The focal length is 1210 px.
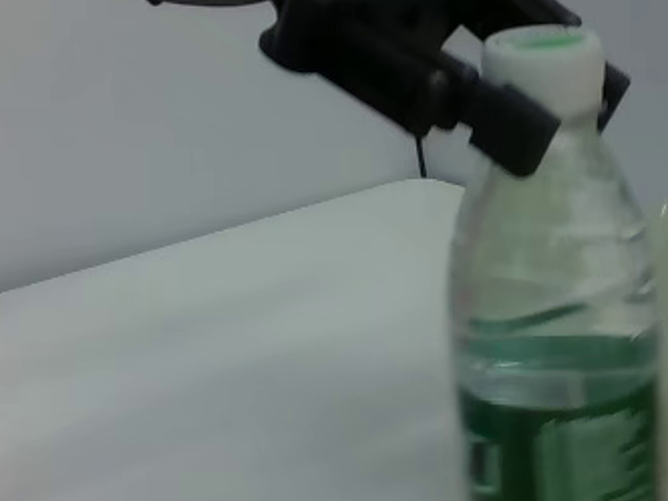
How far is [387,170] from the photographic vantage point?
0.97 metres

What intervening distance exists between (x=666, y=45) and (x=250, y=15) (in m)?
0.33

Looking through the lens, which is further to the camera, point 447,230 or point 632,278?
point 447,230

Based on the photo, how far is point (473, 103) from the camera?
1.056 ft

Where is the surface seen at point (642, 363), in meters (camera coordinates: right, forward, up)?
(0.086, 0.336, -0.031)

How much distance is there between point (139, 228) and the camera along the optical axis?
0.89 m

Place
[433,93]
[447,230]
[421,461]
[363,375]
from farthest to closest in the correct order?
[447,230] > [363,375] > [421,461] > [433,93]

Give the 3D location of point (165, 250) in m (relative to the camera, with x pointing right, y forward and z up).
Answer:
(-0.120, 0.876, 0.000)

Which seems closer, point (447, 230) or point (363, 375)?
point (363, 375)

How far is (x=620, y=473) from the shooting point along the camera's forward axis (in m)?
0.34

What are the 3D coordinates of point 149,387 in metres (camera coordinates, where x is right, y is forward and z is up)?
(-0.094, 0.629, -0.070)

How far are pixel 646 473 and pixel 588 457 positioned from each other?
22 mm

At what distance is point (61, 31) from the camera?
0.83 meters

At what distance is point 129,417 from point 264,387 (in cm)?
6.6

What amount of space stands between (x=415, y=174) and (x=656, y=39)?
325mm

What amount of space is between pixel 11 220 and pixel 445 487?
469mm

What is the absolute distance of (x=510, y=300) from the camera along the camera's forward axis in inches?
13.19

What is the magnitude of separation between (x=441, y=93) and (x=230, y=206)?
60.2 centimetres

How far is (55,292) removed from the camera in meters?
0.82

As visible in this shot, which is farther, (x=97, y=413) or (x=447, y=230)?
(x=447, y=230)

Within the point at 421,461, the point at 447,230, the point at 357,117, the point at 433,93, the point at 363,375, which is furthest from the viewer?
the point at 357,117

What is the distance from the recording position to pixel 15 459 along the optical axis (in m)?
0.57

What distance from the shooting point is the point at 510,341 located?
0.34 m
